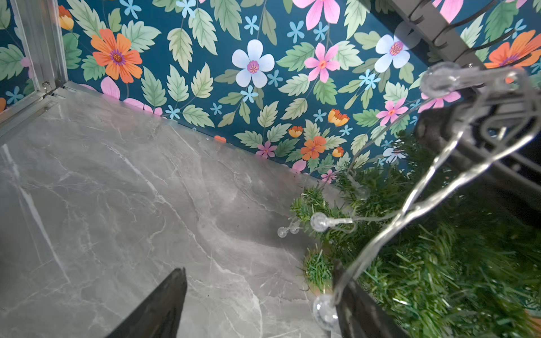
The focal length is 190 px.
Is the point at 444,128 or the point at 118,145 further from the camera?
the point at 118,145

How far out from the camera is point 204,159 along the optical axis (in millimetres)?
421

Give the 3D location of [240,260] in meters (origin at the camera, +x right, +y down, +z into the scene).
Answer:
(-0.034, 0.141, 0.315)

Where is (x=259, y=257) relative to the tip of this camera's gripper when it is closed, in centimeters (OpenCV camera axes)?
(-0.4, 9.4, 24.0)

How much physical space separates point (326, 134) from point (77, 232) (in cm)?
53.2

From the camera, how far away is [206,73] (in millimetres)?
405

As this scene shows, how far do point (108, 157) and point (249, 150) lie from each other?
1.046 feet

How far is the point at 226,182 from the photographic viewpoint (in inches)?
16.05

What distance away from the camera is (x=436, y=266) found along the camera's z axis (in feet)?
0.578

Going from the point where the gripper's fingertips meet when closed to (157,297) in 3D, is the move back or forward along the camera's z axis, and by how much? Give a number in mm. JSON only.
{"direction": "back", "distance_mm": 21}

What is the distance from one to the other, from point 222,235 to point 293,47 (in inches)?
14.48

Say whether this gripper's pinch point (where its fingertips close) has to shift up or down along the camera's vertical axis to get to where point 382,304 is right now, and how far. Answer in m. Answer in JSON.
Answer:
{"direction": "down", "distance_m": 0.075}

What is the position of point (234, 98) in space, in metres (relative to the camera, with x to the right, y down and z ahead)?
(-0.062, -0.158, 0.444)

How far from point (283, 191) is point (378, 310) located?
16.39 inches

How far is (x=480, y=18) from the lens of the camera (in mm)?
362

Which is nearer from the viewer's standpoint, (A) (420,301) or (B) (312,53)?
(A) (420,301)

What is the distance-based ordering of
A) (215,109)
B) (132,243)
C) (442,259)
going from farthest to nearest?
(215,109) > (132,243) > (442,259)

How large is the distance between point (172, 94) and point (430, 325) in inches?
20.84

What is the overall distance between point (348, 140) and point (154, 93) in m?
0.512

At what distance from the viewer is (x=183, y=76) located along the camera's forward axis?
0.405 m

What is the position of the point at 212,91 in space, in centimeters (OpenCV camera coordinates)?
(-11.2, -16.7, 43.0)

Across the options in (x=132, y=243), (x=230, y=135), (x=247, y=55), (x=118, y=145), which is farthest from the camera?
(x=230, y=135)

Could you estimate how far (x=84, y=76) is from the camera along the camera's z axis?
0.391m

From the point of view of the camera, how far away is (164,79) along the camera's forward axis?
406 mm

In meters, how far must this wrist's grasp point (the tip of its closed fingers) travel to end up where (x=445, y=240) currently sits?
0.193

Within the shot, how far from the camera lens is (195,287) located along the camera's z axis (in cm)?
26.0
